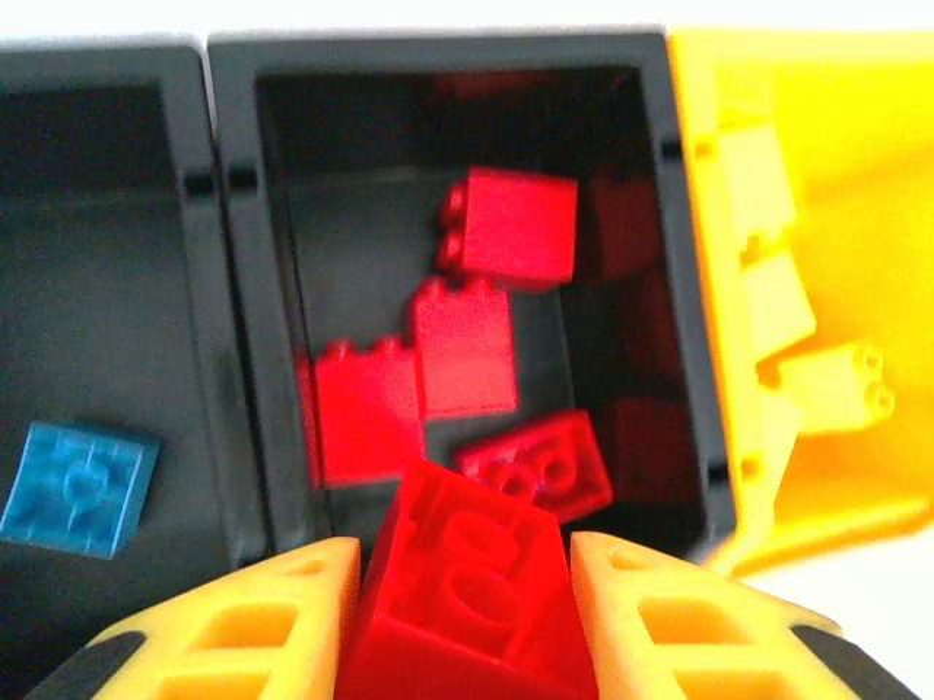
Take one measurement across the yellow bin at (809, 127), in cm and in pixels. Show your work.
Real size ≈ 17.5 cm
Edge pixels: (801, 34), (801, 554)
Size in the image = 554 - 34 = 520 px
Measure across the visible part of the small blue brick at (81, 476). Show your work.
Real size ≈ 3.6 cm
Edge pixels: (62, 548), (94, 429)
Size in the image = sqrt((94 - 62)^2 + (548 - 429)^2) = 123 px
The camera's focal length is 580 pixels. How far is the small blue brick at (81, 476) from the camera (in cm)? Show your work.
Depth = focal length * real size / size in the image = 580 * 3.6 / 123 = 17.0 cm
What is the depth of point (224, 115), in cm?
13.1
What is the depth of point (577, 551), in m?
0.081
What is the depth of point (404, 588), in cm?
7.0
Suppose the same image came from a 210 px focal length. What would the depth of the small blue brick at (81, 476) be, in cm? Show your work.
Depth = focal length * real size / size in the image = 210 * 3.6 / 123 = 6.1 cm
